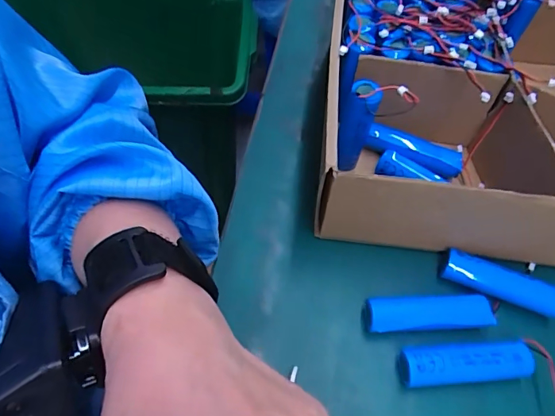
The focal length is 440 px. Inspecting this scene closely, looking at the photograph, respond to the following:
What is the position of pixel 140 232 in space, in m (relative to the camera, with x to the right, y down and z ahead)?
(-0.065, 0.012, 0.210)

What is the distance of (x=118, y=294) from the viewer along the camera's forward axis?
18.6 centimetres

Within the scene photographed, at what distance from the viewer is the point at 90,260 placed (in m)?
0.203

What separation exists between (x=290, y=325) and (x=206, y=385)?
9.4cm

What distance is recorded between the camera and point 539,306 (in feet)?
0.818

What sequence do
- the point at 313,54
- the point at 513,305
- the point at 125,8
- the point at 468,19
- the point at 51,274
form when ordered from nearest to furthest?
1. the point at 51,274
2. the point at 513,305
3. the point at 468,19
4. the point at 313,54
5. the point at 125,8

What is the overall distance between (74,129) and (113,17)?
2.357 feet

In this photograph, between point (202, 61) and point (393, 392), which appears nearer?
point (393, 392)

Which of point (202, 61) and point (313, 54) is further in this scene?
point (202, 61)

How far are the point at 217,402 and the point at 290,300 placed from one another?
10.7 centimetres

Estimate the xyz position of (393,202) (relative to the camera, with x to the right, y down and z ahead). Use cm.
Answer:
(6.2, -0.3, 23.5)

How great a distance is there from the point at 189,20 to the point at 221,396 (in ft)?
2.600

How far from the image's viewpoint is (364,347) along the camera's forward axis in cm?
24.6

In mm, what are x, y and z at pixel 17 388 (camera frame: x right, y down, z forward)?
(-100, 70, 171)

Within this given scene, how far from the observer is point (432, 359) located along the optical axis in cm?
22.5

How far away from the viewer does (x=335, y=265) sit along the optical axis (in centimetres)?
27.2

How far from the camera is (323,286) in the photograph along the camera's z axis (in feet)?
0.864

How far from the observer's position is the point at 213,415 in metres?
0.151

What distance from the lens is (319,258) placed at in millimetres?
274

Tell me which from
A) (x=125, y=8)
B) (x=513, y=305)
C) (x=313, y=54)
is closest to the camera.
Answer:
(x=513, y=305)

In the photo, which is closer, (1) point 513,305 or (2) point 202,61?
(1) point 513,305

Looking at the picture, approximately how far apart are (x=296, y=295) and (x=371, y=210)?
6.7 centimetres
